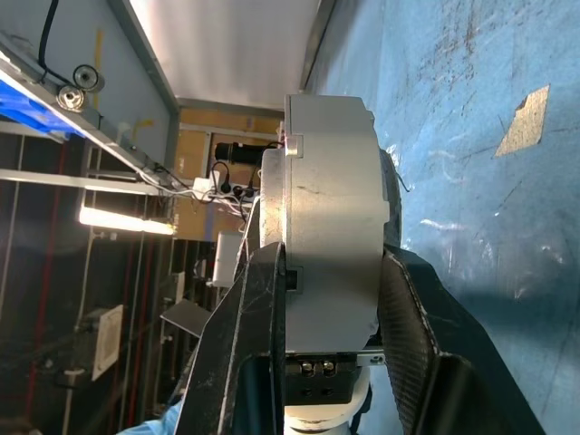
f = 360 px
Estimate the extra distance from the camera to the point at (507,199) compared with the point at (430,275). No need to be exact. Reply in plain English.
Approximately 0.08 m.
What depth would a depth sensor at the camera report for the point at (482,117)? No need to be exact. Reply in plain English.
Its depth is about 0.18 m.
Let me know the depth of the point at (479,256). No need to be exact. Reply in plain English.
Its depth is about 0.17 m.
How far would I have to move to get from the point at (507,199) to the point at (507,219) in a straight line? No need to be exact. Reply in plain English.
Around 0.01 m.
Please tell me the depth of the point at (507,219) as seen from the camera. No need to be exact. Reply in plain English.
Somewhere near 0.15 m.
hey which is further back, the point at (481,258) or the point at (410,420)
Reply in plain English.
The point at (481,258) lies farther out.
